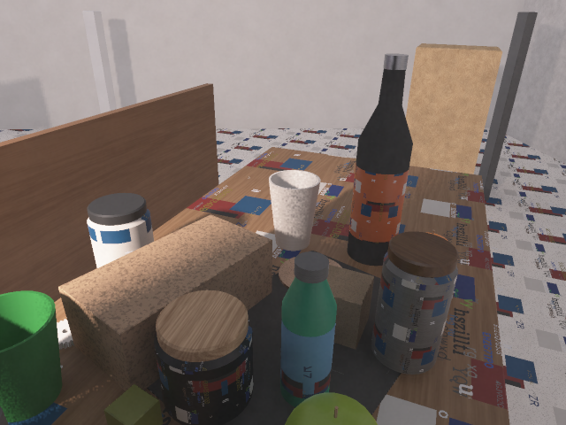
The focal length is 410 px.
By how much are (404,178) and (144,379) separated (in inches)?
16.30

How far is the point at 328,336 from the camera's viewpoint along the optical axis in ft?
1.213

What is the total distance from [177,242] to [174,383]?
20.1 cm

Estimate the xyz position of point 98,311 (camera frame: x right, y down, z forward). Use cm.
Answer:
(-17.9, 9.6, 40.1)

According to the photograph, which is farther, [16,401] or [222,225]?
[222,225]

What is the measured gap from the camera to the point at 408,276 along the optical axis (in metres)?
0.392

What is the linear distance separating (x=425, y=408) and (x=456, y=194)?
1.900 feet

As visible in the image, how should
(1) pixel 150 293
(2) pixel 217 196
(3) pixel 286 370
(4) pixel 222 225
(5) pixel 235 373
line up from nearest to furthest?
(5) pixel 235 373 → (3) pixel 286 370 → (1) pixel 150 293 → (4) pixel 222 225 → (2) pixel 217 196

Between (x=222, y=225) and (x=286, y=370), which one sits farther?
(x=222, y=225)

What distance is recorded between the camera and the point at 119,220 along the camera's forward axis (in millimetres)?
522

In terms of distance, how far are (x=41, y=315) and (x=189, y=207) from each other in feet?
1.347

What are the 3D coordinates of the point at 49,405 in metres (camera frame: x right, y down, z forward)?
(-0.229, 0.189, 0.404)

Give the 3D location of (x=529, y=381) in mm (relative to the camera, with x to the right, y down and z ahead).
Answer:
(786, 538, 1314)

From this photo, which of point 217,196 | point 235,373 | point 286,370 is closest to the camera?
point 235,373

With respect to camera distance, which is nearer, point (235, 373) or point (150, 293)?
point (235, 373)

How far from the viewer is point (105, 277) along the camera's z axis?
45.0 centimetres

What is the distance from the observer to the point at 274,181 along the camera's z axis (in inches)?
26.16

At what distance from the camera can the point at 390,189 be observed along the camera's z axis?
0.577m

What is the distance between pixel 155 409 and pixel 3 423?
0.120m

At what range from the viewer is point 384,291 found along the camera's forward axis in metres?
0.421

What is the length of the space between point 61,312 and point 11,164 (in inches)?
11.05

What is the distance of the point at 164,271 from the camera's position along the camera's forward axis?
0.462 metres

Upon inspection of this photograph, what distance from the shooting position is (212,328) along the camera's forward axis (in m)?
0.362
